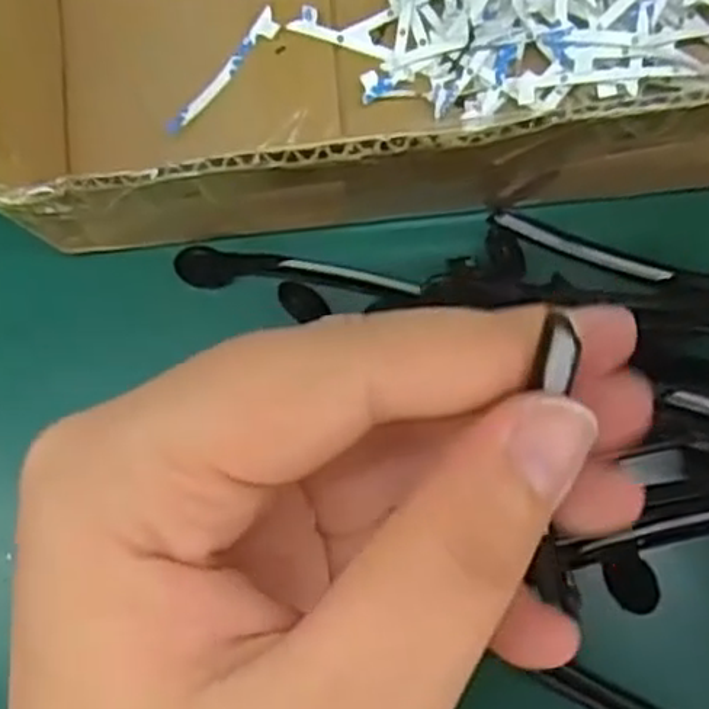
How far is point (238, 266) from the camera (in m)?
0.242
